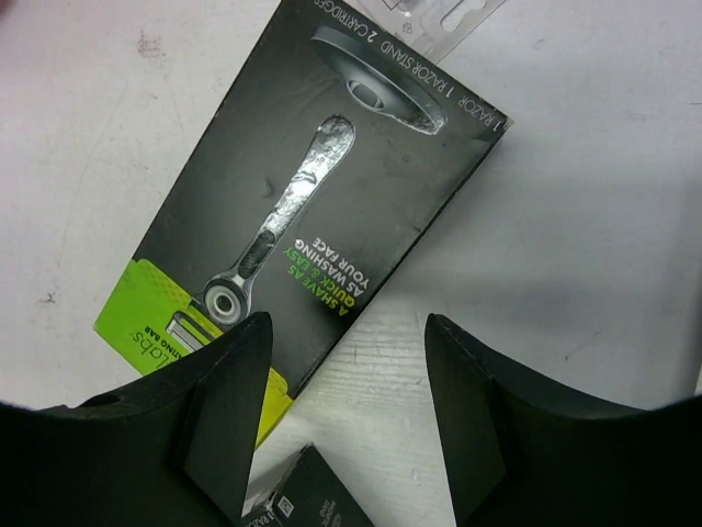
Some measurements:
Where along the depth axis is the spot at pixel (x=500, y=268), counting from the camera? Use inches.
Its depth is about 8.2 in.
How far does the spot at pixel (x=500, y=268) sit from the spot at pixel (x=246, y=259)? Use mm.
I get 119 mm.
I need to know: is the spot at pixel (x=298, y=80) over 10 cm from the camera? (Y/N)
Y
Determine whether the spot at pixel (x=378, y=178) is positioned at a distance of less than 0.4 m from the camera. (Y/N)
Y
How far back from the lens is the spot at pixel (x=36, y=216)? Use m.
Somewhere near 0.276 m.
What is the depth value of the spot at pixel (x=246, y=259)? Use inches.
The depth is 7.1 in.
